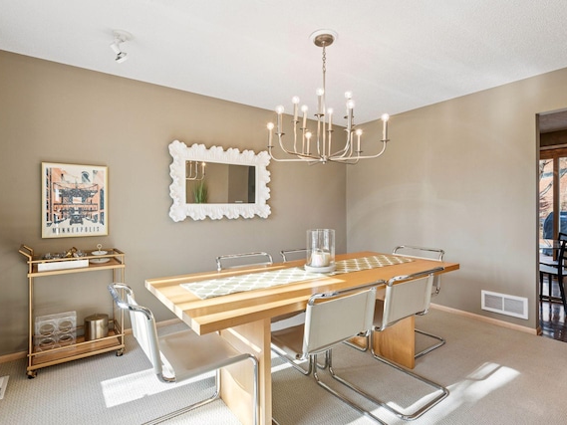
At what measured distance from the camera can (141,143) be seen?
10.1 feet

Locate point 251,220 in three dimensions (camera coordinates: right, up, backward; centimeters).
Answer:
(-39, -10, -385)

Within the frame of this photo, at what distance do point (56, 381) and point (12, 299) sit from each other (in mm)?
810

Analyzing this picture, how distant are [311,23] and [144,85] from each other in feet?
5.92

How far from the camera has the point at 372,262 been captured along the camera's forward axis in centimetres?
272

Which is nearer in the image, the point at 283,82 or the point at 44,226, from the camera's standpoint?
the point at 44,226

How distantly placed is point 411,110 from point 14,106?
4047 millimetres

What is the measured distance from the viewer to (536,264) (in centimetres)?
307

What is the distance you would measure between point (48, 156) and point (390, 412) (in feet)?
10.4

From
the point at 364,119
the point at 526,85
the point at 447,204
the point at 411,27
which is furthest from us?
the point at 364,119

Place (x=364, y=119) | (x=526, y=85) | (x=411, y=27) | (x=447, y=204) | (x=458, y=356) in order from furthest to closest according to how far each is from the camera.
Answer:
1. (x=364, y=119)
2. (x=447, y=204)
3. (x=526, y=85)
4. (x=458, y=356)
5. (x=411, y=27)

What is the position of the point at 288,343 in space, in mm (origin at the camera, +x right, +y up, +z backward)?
(29, -769, -1862)

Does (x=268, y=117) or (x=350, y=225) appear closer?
(x=268, y=117)

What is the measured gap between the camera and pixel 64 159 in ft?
8.99

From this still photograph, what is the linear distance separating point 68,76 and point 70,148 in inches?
24.3

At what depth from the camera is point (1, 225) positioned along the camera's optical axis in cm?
251

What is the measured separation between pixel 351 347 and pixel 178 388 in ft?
4.67

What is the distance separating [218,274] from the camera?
2.27 meters

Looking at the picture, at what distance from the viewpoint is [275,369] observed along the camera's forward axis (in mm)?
2431

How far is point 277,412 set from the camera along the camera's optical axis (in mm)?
1926

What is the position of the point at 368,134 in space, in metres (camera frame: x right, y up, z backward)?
(1.23, 1.13, -4.60)

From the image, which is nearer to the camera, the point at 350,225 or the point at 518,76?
the point at 518,76

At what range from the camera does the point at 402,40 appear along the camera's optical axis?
233 centimetres
